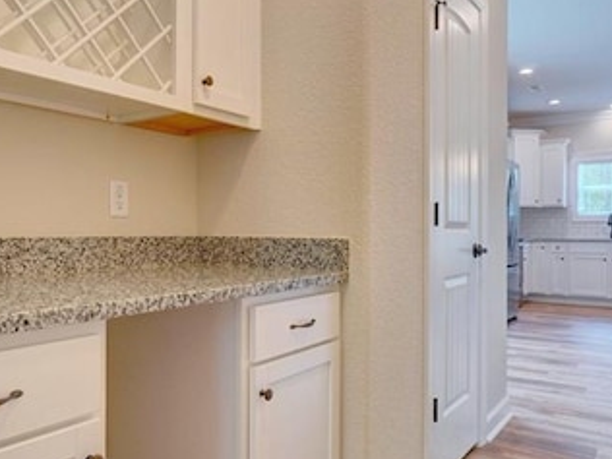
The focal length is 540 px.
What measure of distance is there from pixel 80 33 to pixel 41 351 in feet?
2.70

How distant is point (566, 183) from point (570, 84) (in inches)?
73.7

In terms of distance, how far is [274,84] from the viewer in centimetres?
171

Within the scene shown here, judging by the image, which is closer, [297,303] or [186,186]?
[297,303]

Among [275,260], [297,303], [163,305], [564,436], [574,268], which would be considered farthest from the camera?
[574,268]

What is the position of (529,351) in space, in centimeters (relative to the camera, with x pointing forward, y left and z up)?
(459, -184, -101)

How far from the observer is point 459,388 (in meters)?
2.30

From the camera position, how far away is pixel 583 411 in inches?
120

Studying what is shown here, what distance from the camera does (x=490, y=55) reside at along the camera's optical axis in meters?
2.66

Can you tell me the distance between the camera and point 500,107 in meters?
2.81

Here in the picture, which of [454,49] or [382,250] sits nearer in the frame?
[382,250]

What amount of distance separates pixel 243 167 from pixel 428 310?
0.82 metres

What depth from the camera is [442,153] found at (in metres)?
2.06

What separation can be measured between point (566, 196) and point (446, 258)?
6.56 meters

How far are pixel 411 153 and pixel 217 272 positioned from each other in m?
0.75

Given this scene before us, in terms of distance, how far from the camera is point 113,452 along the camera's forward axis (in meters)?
1.49

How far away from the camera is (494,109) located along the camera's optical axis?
2.71 metres

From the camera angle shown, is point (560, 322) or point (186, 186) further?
point (560, 322)

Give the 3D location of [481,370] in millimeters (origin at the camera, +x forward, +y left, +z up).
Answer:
(2511, -791, -647)

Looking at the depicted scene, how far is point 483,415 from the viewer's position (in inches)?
100

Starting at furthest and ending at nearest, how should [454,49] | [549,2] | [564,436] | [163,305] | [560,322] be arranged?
1. [560,322]
2. [549,2]
3. [564,436]
4. [454,49]
5. [163,305]

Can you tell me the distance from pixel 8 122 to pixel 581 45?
512cm

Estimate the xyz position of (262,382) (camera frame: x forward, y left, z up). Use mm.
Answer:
(1297, 110, -372)
